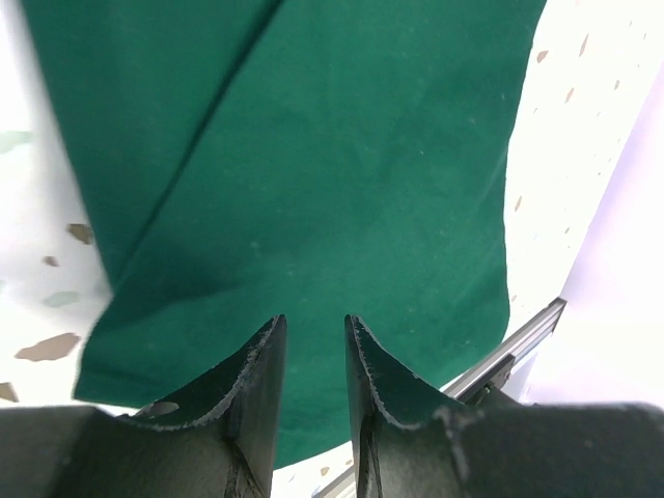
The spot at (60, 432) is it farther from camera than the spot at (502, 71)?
no
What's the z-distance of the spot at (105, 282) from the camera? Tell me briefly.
Around 16.4 centimetres.
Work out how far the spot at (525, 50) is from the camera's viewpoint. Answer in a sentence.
The spot at (525, 50) sits about 26.4 centimetres away.
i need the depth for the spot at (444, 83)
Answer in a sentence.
It's about 22.6 centimetres away.
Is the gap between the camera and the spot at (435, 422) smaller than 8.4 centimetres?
yes
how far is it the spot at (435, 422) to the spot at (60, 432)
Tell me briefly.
~3.2 centimetres
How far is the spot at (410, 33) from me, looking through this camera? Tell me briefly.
Roughly 19.8 centimetres from the viewpoint.
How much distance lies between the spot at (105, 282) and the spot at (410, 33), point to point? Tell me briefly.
Best guess: 18.1 centimetres.
